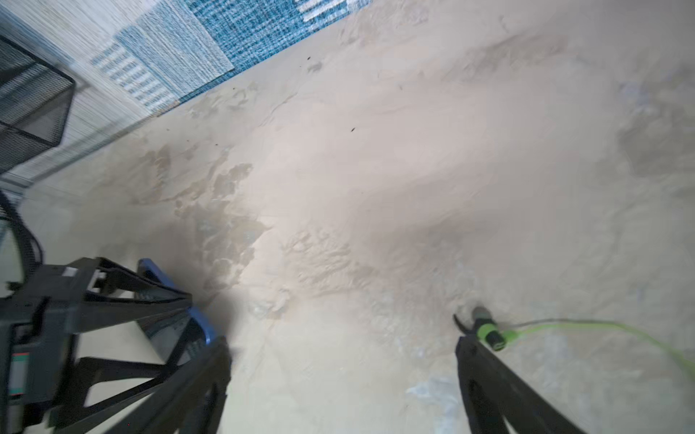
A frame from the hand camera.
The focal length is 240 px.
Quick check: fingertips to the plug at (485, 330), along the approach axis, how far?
4.8 centimetres
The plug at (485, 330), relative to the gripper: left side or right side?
Right
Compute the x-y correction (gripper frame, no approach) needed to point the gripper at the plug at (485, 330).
9.1 centimetres right, 4.5 centimetres down
